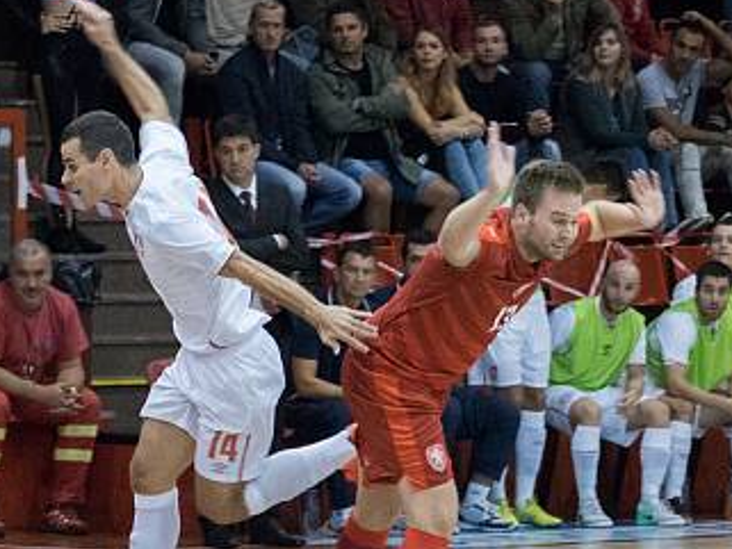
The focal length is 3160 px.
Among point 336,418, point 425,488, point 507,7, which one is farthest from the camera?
point 507,7

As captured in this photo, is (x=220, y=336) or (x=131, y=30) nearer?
(x=220, y=336)

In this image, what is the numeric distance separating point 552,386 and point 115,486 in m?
2.63

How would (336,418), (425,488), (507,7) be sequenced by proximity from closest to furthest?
(425,488) → (336,418) → (507,7)

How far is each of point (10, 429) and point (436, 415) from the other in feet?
25.8

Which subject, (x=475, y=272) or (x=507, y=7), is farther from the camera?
(x=507, y=7)

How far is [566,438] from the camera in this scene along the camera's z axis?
1873cm

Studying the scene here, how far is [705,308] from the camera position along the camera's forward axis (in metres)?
18.6

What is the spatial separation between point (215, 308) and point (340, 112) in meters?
8.46

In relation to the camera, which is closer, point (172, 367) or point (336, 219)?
point (172, 367)

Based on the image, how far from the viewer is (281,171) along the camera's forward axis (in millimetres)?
17992

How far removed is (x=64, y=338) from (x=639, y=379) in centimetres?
344

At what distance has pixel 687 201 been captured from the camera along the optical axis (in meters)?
20.4

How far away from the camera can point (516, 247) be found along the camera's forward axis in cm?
973

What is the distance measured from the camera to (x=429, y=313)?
991 centimetres

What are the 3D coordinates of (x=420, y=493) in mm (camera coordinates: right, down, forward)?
(168, 673, 9724)

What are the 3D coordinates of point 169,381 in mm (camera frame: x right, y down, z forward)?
(-662, 362, 10698)

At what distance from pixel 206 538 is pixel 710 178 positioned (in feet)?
18.5

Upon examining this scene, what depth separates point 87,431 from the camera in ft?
57.0

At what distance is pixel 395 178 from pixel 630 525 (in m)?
2.62

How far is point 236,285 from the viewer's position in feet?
35.5

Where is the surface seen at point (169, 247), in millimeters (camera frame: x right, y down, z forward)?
(-641, -90, 10357)

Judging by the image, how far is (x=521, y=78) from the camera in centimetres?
2024
